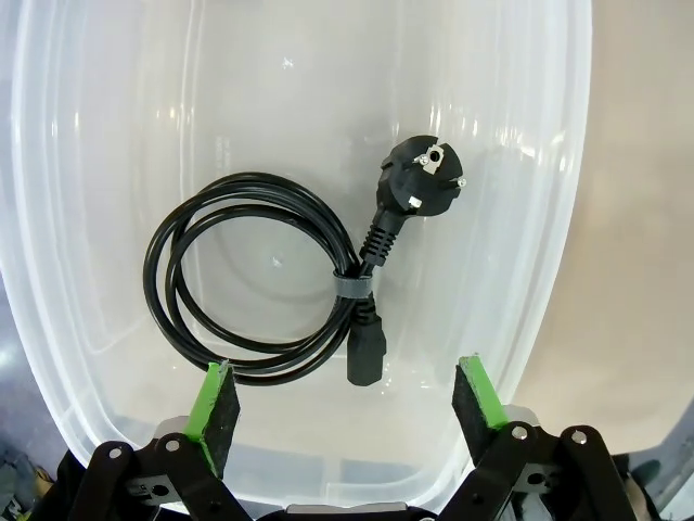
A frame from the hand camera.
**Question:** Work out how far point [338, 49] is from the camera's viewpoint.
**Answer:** 18.5 centimetres or so.

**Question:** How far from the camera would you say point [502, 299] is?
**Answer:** 25.0 centimetres from the camera.

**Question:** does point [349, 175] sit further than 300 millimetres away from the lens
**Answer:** No

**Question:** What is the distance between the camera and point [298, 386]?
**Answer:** 27.5 centimetres from the camera.

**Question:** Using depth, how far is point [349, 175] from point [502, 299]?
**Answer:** Around 13.1 centimetres.

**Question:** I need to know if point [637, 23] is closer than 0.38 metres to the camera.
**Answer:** Yes

